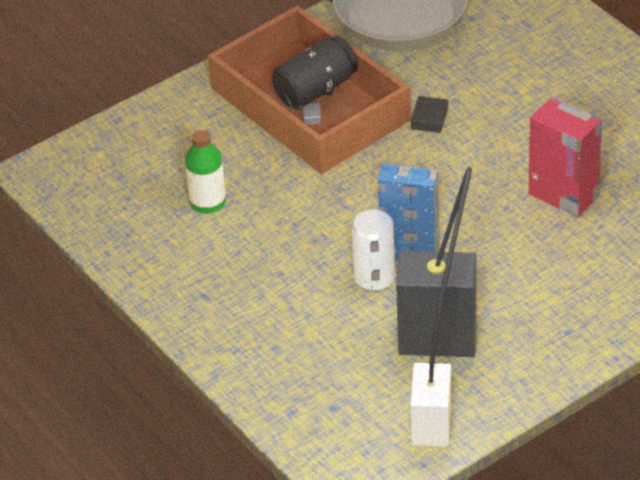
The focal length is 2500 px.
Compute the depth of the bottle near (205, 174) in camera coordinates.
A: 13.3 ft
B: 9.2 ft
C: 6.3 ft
A
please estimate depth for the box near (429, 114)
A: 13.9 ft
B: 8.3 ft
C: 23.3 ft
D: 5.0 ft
A
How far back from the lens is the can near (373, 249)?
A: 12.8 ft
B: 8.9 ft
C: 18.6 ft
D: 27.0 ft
A
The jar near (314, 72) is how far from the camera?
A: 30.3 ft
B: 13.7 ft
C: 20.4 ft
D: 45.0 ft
B
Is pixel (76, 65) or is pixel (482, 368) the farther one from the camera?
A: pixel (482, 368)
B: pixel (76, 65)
B
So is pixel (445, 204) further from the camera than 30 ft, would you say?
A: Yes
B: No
B
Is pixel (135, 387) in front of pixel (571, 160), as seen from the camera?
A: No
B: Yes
A
